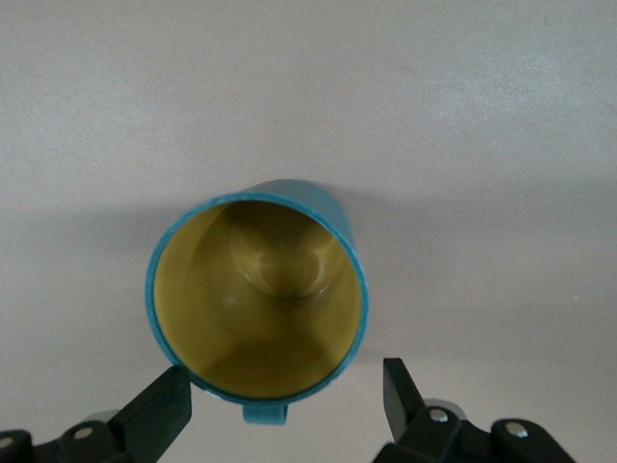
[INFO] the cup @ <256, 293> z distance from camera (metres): 0.21
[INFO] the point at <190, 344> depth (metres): 0.15
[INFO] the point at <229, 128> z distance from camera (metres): 0.21
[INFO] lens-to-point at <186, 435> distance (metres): 0.25
